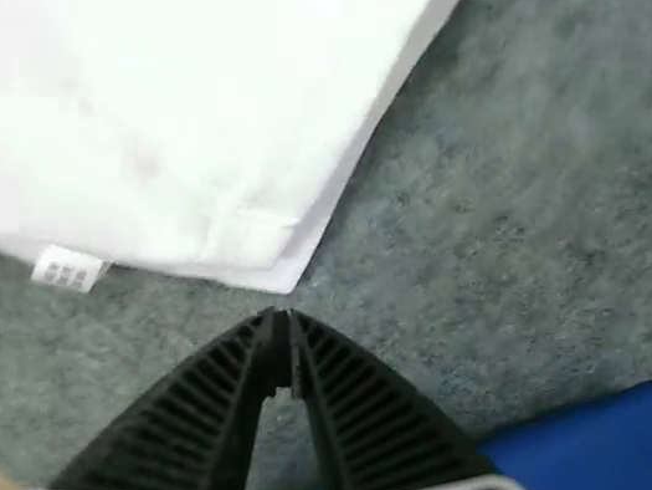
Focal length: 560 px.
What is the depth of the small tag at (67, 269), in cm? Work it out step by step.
Physical size ≈ 1.6 cm
Opposite edges: (36, 261), (97, 278)
Size in pixels = √((97 − 36)² + (278 − 261)²) = 63 px
Depth = focal length × physical size / size in pixels = 560 × 1.6 / 63 = 14.2 cm
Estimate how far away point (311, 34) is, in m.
0.136
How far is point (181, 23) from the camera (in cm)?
13.5
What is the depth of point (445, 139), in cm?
15.2
